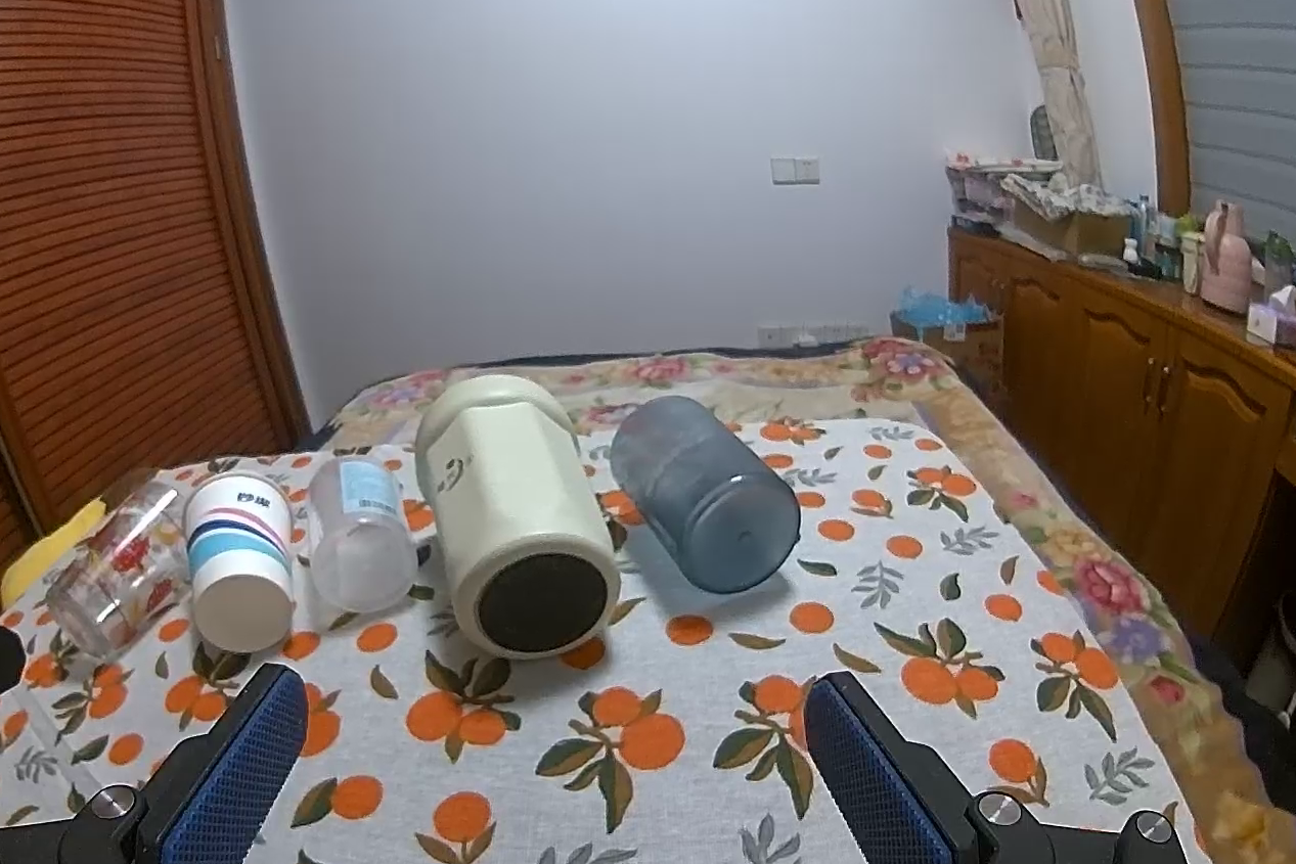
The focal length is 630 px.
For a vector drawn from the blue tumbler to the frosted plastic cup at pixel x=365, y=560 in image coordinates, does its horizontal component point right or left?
left

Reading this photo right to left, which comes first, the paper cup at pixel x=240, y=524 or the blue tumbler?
the blue tumbler

